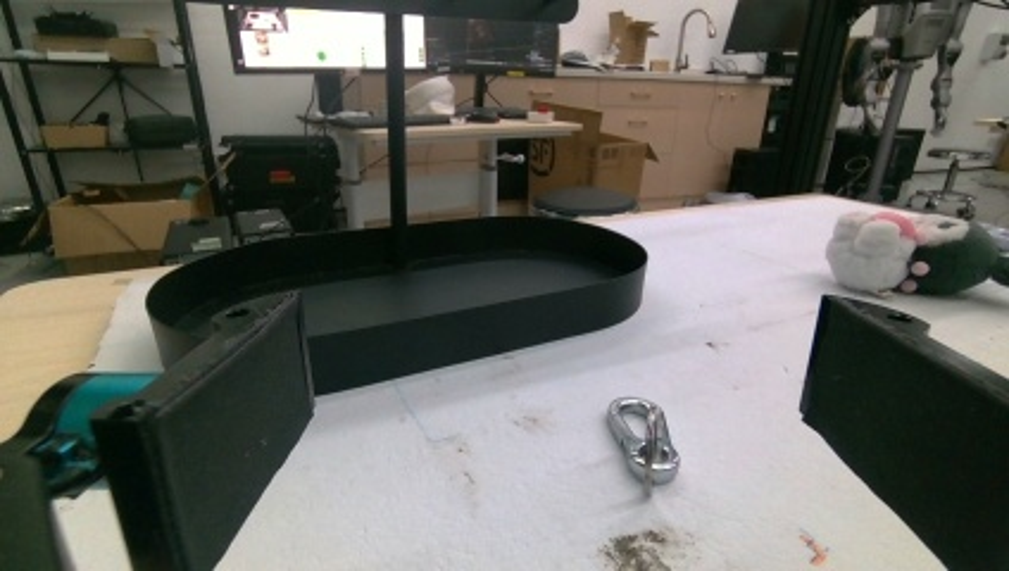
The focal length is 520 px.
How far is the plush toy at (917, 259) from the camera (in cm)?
37.2
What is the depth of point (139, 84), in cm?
250.9
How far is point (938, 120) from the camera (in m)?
3.073
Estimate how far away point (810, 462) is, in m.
0.199
